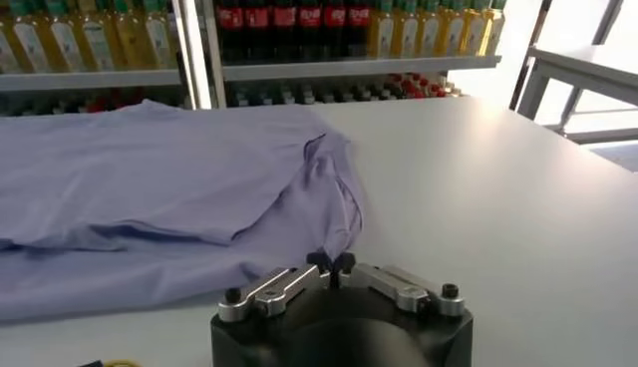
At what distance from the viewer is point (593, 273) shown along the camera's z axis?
0.732ft

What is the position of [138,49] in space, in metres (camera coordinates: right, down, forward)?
(-0.487, -0.364, 0.863)

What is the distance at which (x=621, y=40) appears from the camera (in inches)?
70.80

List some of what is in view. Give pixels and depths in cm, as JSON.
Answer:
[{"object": "shirt", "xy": [168, 188], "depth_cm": 28.6}]

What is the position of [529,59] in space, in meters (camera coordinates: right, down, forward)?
(0.614, -0.380, 0.971)

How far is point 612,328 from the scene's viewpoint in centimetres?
18.9

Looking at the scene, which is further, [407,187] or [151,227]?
[407,187]

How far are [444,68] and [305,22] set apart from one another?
460mm

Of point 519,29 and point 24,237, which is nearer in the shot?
point 24,237

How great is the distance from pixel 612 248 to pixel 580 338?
101 mm

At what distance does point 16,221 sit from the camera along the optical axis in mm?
267

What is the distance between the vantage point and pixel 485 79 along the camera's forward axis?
65.02 inches

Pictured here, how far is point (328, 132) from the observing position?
1.242ft

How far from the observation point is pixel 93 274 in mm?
210

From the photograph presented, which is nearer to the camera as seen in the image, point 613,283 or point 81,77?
point 613,283

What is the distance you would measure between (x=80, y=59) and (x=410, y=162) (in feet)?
3.026

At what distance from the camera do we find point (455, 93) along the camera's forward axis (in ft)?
3.968

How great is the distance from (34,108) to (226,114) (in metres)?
1.008
